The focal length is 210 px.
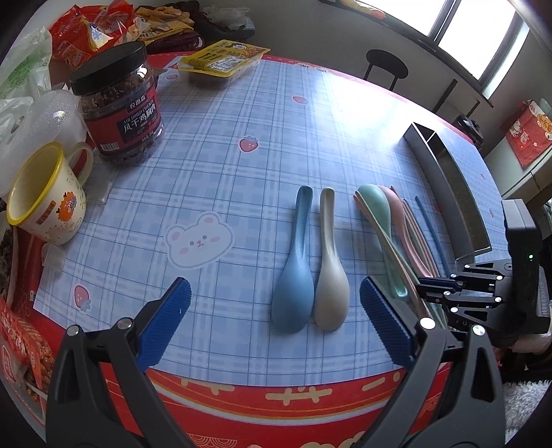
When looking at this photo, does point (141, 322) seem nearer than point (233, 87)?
Yes

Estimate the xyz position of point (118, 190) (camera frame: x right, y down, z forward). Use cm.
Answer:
(-19.0, -3.7, 20.2)

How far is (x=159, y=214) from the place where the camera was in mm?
200

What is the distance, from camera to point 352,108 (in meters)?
0.364

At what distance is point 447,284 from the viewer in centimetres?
16.7

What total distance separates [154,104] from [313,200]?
0.736 ft

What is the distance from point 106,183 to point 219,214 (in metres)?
0.149

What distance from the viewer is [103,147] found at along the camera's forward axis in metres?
0.174

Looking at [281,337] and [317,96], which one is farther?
[317,96]

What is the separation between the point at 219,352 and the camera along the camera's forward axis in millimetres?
154

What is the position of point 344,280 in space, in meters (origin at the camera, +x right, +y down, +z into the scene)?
(0.064, 0.055, 0.188)

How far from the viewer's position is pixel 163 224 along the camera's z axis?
0.645 ft

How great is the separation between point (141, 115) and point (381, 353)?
0.364 meters

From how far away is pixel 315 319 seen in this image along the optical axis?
179 millimetres

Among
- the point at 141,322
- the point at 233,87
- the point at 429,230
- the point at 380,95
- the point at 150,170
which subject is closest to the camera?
the point at 141,322

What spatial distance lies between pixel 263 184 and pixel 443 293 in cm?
23.5

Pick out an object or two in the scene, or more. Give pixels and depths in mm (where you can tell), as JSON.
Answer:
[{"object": "yellow food tray", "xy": [224, 57], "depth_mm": 308}, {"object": "blue spoon", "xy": [293, 293], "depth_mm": 172}, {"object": "beige spoon", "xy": [331, 293], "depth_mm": 178}, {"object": "yellow-rimmed mug", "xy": [45, 203]}, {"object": "black-lidded snack jar", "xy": [121, 103], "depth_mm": 145}, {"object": "black stool", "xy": [386, 64], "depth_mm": 778}]

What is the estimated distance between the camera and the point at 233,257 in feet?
0.642
